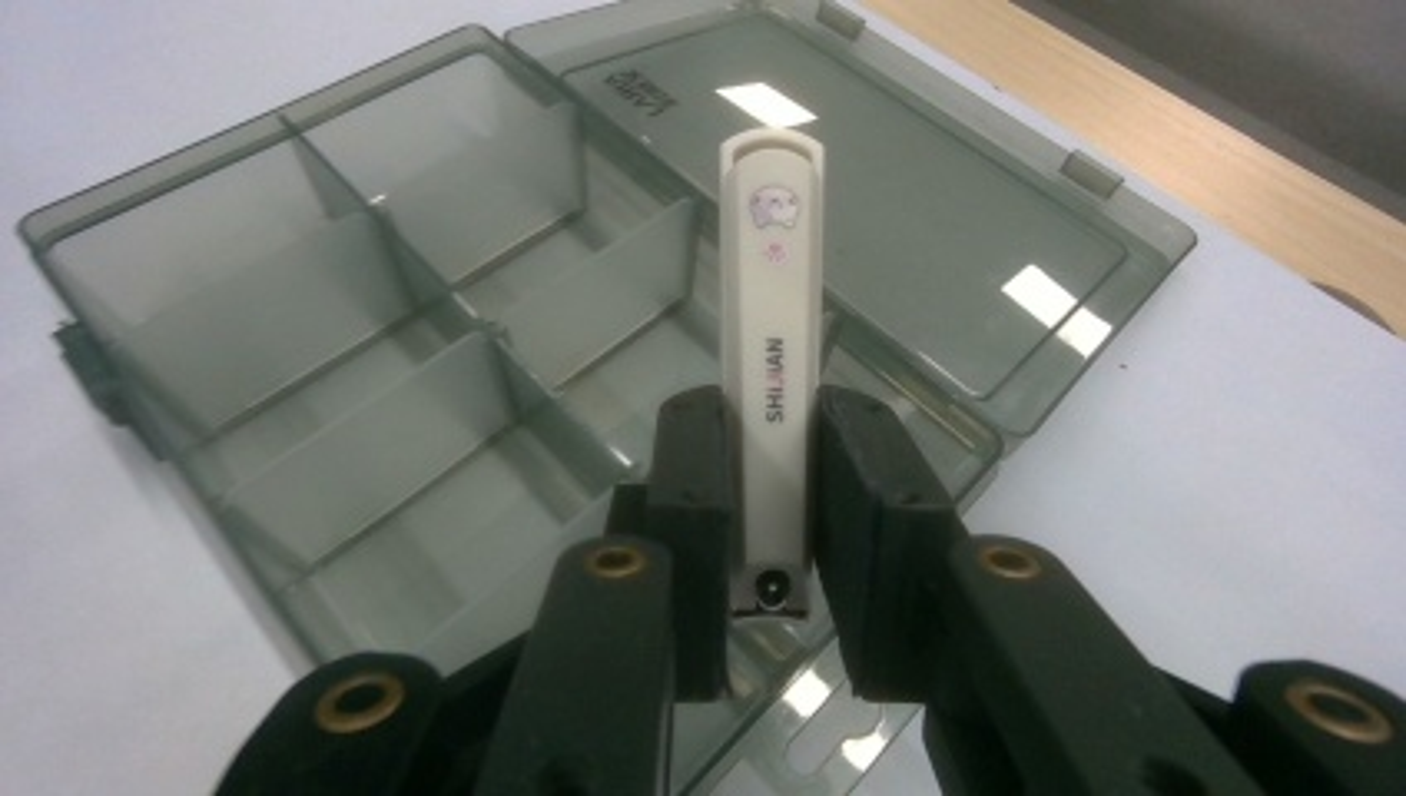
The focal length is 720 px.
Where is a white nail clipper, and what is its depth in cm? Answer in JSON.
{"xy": [774, 157], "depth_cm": 8.6}
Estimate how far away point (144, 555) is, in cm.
16.9
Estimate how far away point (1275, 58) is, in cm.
145.6
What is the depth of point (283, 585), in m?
0.163
